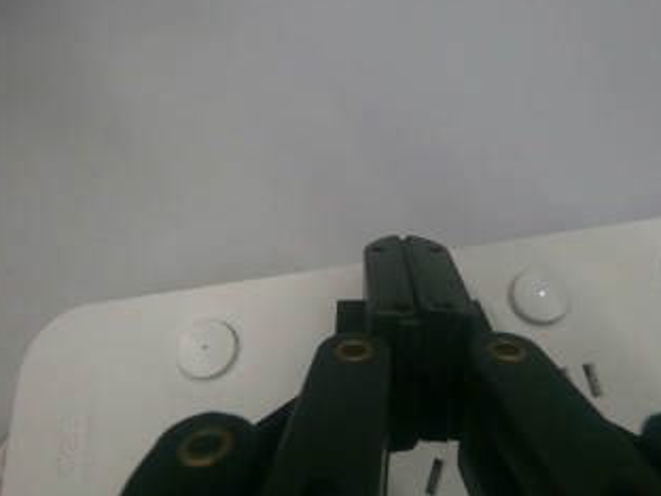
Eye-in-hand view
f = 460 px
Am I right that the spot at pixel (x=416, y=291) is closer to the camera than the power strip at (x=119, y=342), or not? Yes.
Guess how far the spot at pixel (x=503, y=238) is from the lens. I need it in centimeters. I'd estimate 15.6 centimeters.
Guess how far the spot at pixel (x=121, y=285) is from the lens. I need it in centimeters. Close to 15.7 centimeters.
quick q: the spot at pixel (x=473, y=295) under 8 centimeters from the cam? No.
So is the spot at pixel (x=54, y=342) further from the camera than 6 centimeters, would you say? Yes.
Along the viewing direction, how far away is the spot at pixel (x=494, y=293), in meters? I'd estimate 0.117 meters.
